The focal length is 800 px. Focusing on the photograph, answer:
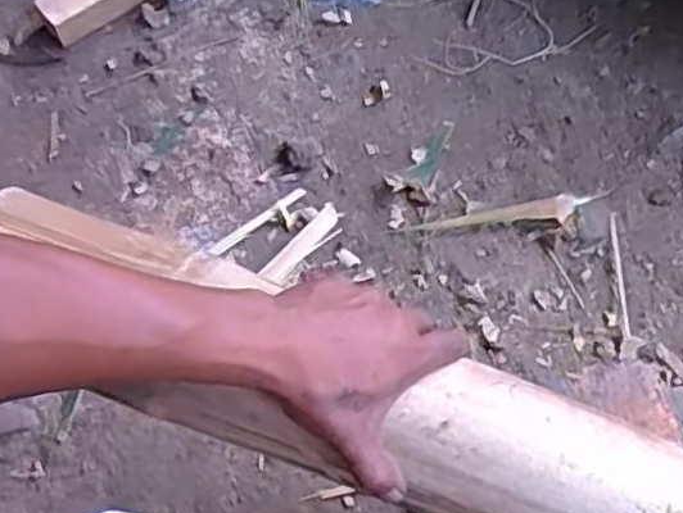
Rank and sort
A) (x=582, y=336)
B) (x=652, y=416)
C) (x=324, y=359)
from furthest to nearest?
(x=582, y=336) > (x=652, y=416) > (x=324, y=359)

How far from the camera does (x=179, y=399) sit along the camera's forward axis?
0.480m

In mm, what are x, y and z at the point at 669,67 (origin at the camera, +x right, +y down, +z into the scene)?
(388, -224, 934)

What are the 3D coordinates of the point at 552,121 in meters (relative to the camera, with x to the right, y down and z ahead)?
(0.240, -0.154, 0.901)

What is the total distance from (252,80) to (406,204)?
24.1 cm

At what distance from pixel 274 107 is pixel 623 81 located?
1.339 ft

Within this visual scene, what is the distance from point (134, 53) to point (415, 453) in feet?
2.126

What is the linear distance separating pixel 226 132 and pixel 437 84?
9.78 inches

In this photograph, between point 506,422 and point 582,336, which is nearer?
point 506,422

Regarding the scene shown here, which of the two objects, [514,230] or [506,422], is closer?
[506,422]

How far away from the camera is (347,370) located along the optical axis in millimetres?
438

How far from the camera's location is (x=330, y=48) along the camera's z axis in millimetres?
937

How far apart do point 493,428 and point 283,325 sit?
0.477 ft

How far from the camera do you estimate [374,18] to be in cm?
96.2

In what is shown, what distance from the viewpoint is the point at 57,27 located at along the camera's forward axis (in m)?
0.937

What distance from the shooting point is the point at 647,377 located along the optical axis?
0.603 meters

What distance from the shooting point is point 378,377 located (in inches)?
17.48

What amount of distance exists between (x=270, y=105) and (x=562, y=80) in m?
0.342

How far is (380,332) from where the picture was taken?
45.5 centimetres

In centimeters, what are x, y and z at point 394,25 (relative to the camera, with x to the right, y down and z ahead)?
(6.4, -27.7, 95.8)

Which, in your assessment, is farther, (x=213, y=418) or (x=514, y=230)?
(x=514, y=230)

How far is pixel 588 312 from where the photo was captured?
0.779 m

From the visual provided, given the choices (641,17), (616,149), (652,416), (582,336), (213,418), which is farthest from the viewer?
(641,17)
